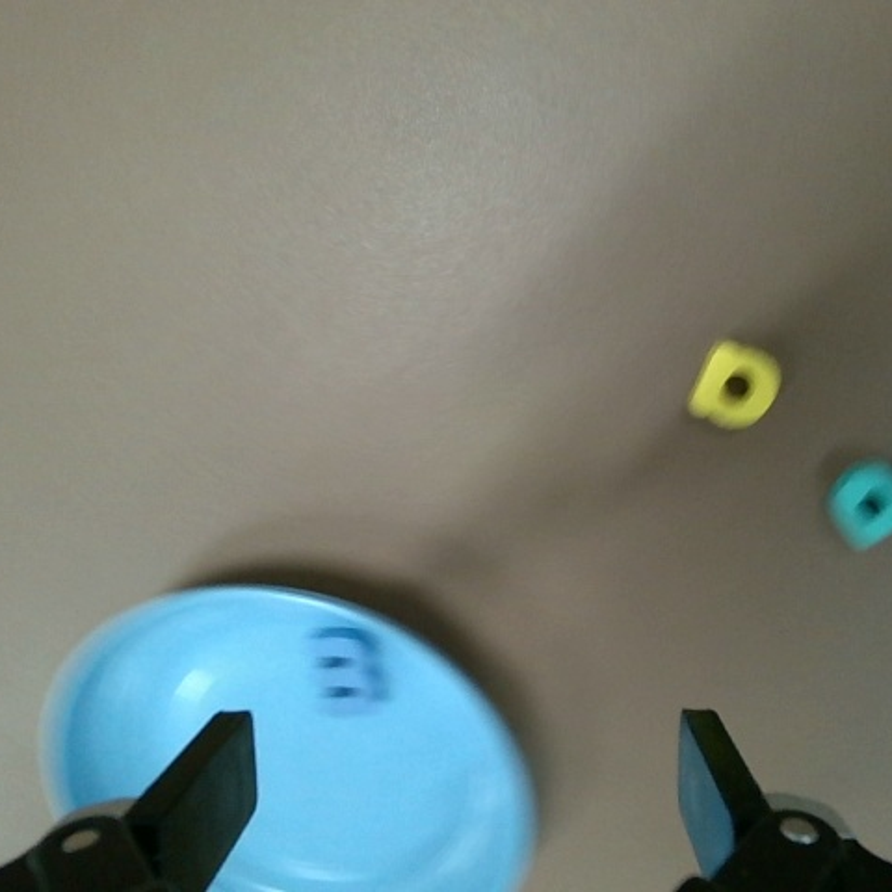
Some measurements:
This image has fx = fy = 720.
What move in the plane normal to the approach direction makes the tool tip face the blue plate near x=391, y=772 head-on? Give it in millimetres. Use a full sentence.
To center the blue plate on the tool axis, the gripper moves 42 mm to the left and 83 mm down.
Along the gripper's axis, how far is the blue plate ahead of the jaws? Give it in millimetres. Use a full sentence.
Looking down the gripper's axis, the fingertips are behind the blue plate by 129 mm.
